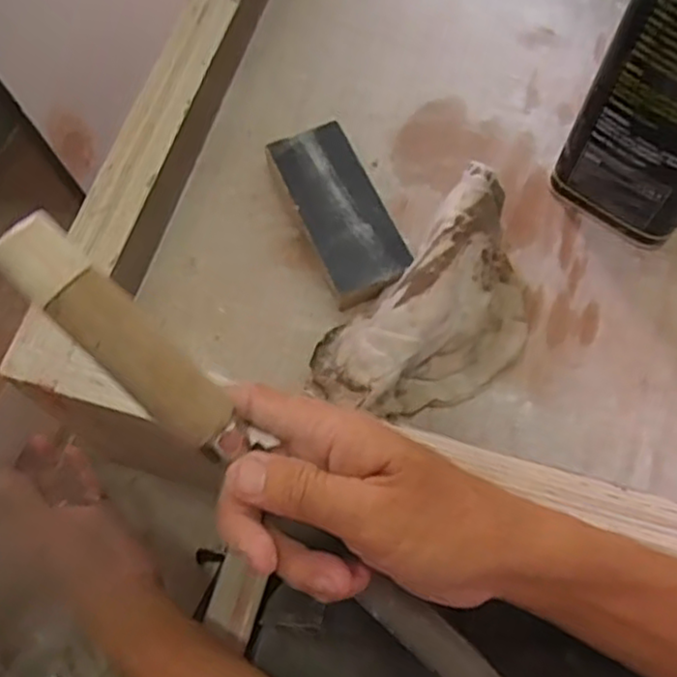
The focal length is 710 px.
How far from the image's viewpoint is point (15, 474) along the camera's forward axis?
0.473 meters

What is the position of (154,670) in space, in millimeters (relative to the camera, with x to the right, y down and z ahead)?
(-109, 196, 417)

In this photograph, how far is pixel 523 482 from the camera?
35.6 centimetres

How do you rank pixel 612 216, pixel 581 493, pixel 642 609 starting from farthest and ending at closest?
pixel 612 216
pixel 581 493
pixel 642 609

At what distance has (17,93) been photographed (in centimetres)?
70.9

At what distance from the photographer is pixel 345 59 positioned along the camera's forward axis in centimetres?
51.7

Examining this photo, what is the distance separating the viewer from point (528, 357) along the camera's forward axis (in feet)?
1.396

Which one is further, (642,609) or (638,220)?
(638,220)

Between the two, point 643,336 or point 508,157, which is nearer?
point 643,336

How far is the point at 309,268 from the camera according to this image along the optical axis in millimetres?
457

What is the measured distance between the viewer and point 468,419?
409mm

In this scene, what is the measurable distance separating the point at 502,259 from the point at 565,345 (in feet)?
0.220

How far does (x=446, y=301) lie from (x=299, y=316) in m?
0.100

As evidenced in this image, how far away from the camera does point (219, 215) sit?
477 millimetres

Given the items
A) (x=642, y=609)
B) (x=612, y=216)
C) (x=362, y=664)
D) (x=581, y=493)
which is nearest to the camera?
(x=642, y=609)

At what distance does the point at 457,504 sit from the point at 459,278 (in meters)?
0.164

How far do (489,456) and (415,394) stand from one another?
67 mm

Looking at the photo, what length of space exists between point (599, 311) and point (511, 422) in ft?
0.301

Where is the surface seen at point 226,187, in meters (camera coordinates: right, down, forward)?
(-0.077, -0.104, 0.486)

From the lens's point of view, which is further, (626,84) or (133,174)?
(133,174)

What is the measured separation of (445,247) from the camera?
0.392 meters

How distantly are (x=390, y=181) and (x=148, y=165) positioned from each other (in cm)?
15.9

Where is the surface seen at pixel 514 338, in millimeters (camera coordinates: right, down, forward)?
(107, 0, 430)
